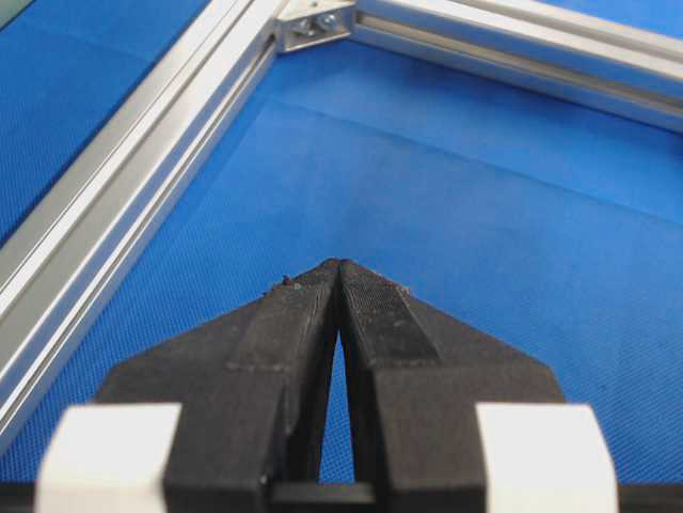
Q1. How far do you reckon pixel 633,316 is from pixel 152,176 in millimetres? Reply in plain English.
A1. The actual distance between pixel 633,316 and pixel 152,176 is close to 185 mm.

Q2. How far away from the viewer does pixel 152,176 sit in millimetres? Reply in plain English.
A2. Pixel 152,176 is at a depth of 247 mm.

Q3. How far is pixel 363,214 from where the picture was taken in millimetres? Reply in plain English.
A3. The range from the camera to pixel 363,214 is 275 mm.

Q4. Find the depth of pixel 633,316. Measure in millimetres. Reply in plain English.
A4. The camera is separated from pixel 633,316 by 252 mm.

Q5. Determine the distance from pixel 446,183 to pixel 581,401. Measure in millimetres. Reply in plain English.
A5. A straight line from pixel 446,183 to pixel 581,401 would be 105 mm long.

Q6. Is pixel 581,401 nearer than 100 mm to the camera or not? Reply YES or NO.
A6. NO

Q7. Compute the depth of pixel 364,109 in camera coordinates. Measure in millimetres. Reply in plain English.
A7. The distance between the lens and pixel 364,109 is 313 mm.

